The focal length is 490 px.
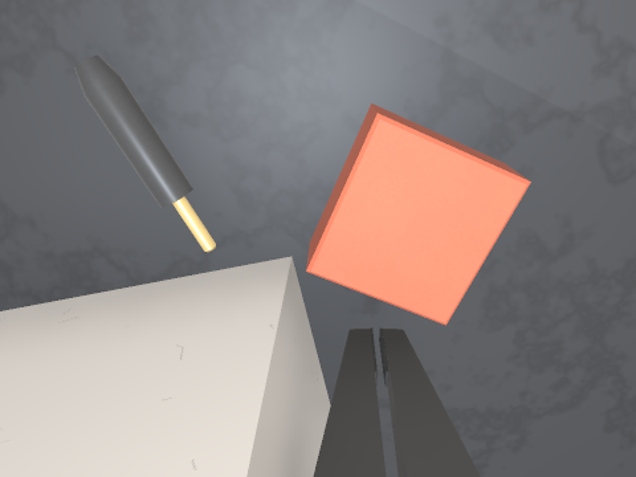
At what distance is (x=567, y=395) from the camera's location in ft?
0.555

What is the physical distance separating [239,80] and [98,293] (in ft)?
0.266

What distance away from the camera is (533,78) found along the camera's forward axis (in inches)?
5.16

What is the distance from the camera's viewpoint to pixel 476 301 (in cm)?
15.7

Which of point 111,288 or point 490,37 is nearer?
point 490,37

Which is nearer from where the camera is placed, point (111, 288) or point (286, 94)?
point (286, 94)

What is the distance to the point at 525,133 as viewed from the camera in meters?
0.136

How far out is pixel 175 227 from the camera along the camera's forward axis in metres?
0.151

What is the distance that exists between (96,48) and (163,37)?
18 millimetres

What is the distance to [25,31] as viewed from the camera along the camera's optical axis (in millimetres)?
132

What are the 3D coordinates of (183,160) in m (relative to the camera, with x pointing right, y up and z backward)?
(-0.039, 0.022, -0.143)

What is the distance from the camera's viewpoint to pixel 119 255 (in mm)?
155

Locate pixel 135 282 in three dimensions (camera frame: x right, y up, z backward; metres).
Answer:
(-0.058, -0.014, -0.158)

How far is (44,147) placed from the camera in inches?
5.63

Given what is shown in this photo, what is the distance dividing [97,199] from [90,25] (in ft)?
0.157

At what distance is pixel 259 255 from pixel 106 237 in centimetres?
4.7

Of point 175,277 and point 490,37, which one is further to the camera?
point 175,277

